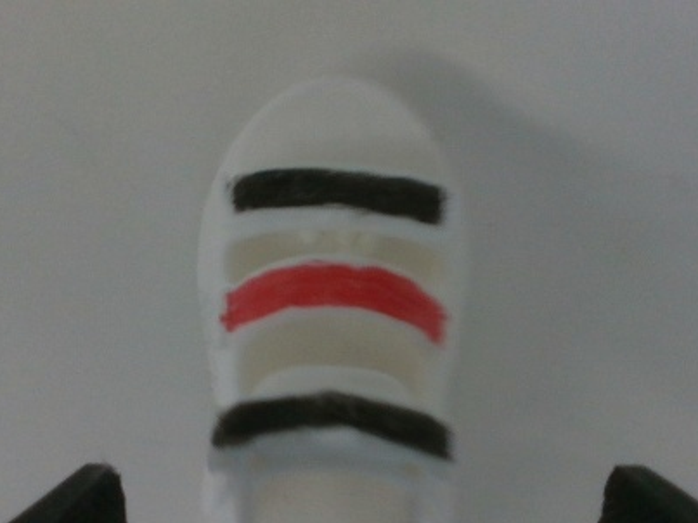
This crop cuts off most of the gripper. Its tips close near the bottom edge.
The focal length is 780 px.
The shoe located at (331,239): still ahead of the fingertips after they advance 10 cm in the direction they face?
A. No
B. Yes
A. No
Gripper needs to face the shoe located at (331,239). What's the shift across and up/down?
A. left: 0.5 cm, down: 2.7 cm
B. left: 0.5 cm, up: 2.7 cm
B. left: 0.5 cm, up: 2.7 cm
